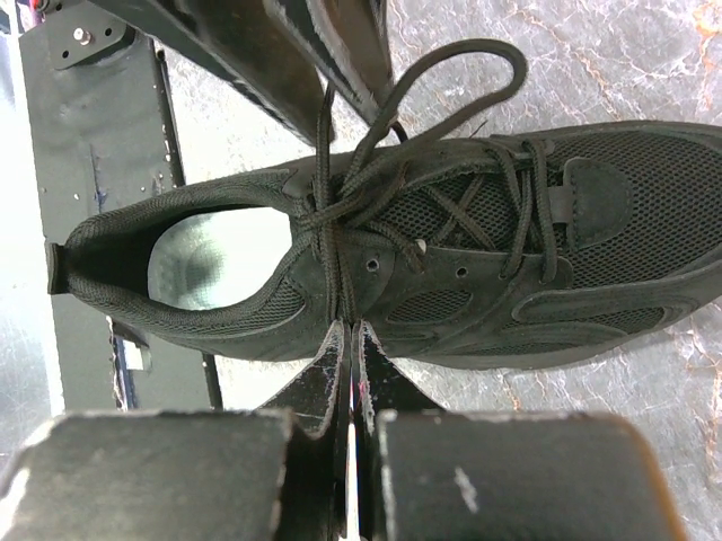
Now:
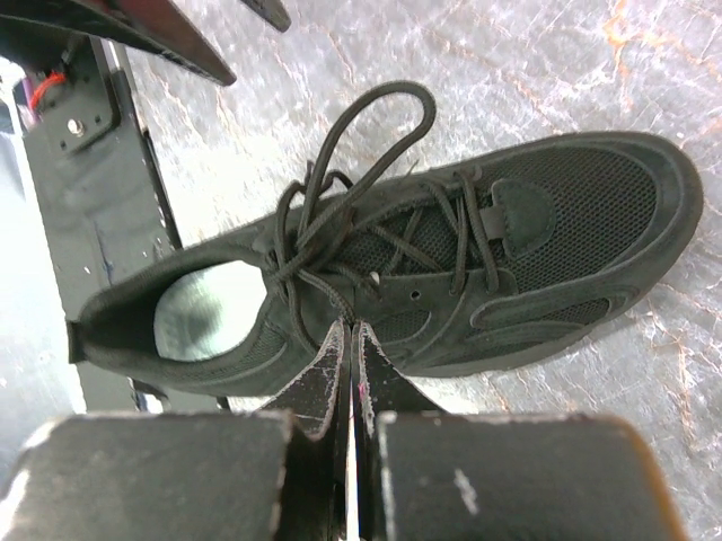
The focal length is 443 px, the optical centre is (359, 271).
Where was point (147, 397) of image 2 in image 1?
[126, 344]
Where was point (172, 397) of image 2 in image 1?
[153, 346]
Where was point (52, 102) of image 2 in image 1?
[58, 4]
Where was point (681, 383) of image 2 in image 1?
[712, 410]
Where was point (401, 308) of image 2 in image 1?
[443, 284]
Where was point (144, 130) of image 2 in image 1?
[160, 52]
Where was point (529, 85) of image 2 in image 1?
[599, 66]
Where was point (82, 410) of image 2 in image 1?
[52, 347]
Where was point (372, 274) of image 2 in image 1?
[418, 241]
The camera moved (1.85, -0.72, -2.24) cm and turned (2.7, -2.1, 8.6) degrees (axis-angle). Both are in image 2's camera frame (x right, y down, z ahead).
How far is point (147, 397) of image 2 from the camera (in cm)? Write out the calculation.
Same point in image 1: (126, 344)
Lens distortion: small
Without the rotation = (126, 344) rotated by (-2.7, 2.1, -8.6) degrees = (159, 397)
Shift in x = 159 − 147 = 12 px
Pixels from centre = 159 − 359 = -200 px
Depth = (focal length × move right − pixels from centre × move ahead) ÷ shift = (443 × 1.85 − (-200) × (-2.24)) ÷ 12 = (819.55 − 448) ÷ 12 = 371.55 ÷ 12 = 31.0 cm
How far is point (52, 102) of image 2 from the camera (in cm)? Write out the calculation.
Same point in image 1: (58, 4)
Lens distortion: small
Without the rotation = (58, 4) rotated by (-2.7, 2.1, -8.6) degrees = (55, 82)
Shift in y = 82 − 102 = -20 px
Pixels from centre = 82 − 271 = -189 px
Depth = (focal length × move down − pixels from centre × move ahead) ÷ shift = (443 × (-0.72) − (-189) × (-2.24)) ÷ (-20) = (-318.96 − 423.36) ÷ (-20) = -742.32 ÷ (-20) = 37.1 cm
